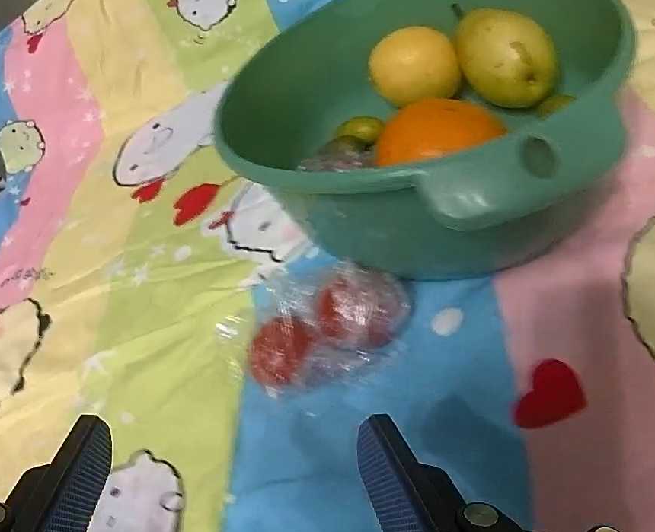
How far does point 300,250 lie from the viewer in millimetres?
251

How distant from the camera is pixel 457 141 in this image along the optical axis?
0.180 meters

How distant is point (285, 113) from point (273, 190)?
114 millimetres

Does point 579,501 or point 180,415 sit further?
point 180,415

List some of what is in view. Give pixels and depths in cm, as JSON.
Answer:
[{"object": "green plastic basin", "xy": [492, 215], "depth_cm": 12.4}, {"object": "bedsheet", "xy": [583, 268], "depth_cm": 17.2}, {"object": "yellow-green pear", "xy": [507, 58], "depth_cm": 21.7}, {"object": "yellow lemon", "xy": [416, 66], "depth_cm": 25.6}, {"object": "orange", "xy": [439, 132], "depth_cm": 18.4}]

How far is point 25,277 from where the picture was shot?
388 mm

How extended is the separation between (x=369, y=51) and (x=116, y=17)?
0.370 metres

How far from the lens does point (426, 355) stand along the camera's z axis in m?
0.183

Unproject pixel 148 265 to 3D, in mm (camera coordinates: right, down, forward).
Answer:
(-122, -1, 306)

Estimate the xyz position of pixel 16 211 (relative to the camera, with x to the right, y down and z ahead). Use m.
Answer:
(-0.393, -0.077, 0.505)

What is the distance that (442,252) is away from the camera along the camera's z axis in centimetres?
17.0

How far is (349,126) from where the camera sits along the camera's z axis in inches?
11.08

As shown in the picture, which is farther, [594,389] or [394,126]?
[394,126]

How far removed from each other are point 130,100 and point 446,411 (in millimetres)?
525

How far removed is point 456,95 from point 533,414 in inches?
8.04

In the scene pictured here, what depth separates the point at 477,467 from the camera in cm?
14.4

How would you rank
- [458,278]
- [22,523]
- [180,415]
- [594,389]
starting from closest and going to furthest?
[22,523], [594,389], [458,278], [180,415]

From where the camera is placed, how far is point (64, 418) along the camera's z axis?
0.807 feet
